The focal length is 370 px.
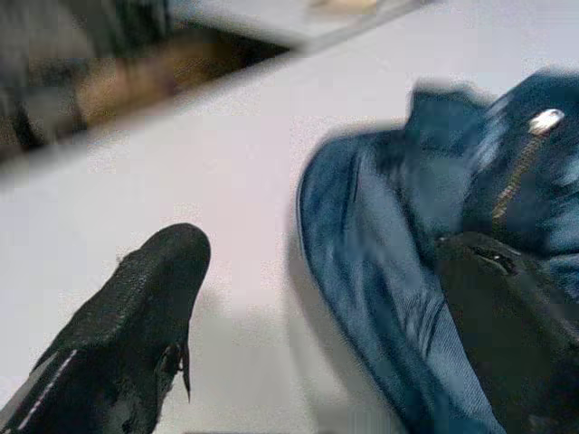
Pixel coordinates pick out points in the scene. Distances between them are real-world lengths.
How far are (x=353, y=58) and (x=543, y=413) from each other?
1.384 feet

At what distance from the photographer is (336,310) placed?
0.152 m

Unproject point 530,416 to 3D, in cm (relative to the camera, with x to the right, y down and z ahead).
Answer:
(4.3, 3.6, 6.6)

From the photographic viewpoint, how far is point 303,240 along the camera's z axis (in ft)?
0.600

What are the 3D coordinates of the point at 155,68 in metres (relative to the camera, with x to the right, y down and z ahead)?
(-0.372, -0.404, 0.989)

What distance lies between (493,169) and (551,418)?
11.7 centimetres

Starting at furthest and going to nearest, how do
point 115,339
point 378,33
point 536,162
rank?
1. point 378,33
2. point 536,162
3. point 115,339

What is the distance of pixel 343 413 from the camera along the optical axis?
5.96 inches

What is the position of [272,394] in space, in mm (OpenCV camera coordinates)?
(-9, 79, 163)

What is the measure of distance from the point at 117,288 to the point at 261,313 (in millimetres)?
133

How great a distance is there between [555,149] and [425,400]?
0.111 metres

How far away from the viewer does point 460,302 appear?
89 mm

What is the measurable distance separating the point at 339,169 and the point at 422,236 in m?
0.061

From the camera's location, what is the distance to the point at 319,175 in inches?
8.28

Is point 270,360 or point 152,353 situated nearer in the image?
point 152,353

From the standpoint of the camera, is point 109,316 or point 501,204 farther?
point 501,204

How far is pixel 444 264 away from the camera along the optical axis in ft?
0.316

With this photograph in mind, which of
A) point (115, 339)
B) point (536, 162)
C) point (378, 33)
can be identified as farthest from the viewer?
point (378, 33)

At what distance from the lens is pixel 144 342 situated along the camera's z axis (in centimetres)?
6.4

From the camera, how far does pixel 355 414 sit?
0.493 feet

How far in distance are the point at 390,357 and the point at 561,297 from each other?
8.3 centimetres

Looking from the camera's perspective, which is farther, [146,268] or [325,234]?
[325,234]

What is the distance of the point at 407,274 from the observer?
169mm
